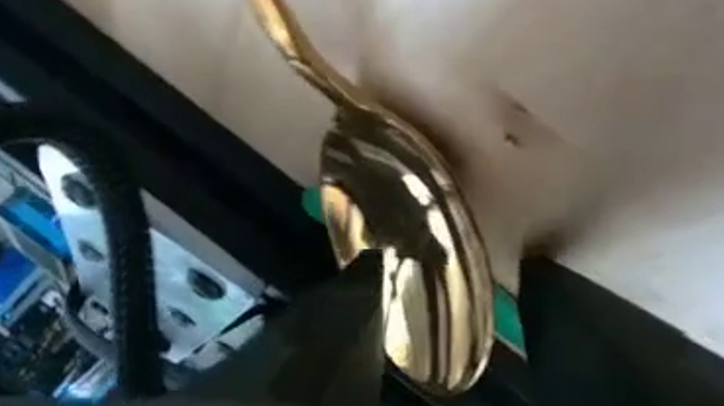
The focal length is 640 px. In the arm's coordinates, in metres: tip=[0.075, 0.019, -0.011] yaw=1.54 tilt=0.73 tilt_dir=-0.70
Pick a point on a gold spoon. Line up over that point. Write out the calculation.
Gold spoon: at (403, 252)
Where the gripper would land: (454, 279)
Offset right in the image ≈ -0.007 m
Offset up in the image ≈ 0.011 m
Image right, in the arm's axes = (cos(yaw), sin(yaw)) = (cos(1.54), sin(1.54)) = (0.031, 1.000)
Image up, in the arm's axes = (-sin(yaw), cos(yaw)) = (-1.000, 0.031)
Move = offset right × image right + offset up × image up = -0.007 × (0.031, 1.000) + 0.011 × (-1.000, 0.031) = (-0.011, -0.007) m
New position = tip + move = (0.075, 0.019) + (-0.011, -0.007) = (0.064, 0.012) m
Length of the move = √((-0.011)² + (-0.007)²) = 0.013 m
Lined up to begin with (within 0.02 m)? 0.013 < 0.02, so yes
